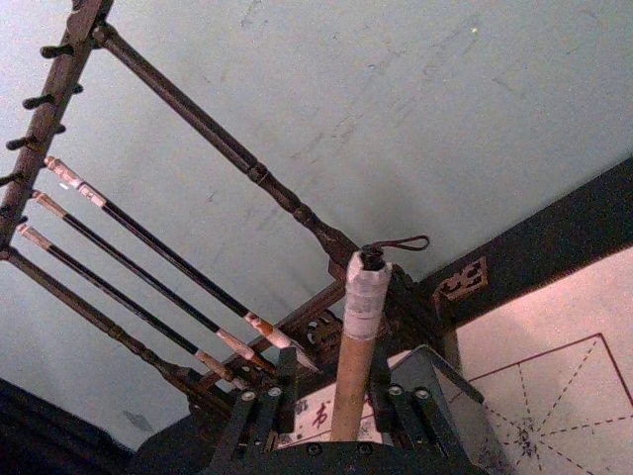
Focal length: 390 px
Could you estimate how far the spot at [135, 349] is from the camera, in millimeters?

Somewhere near 394 millimeters.

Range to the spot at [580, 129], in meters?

Close to 0.30 meters.

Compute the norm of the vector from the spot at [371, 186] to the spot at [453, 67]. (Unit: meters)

The distance is about 0.12 meters.

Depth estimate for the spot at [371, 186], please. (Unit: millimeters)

Roughly 372 millimeters from the viewpoint.

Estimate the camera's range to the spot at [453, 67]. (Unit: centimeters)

Depth: 30 centimeters.

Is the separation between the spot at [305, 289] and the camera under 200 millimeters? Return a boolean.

False

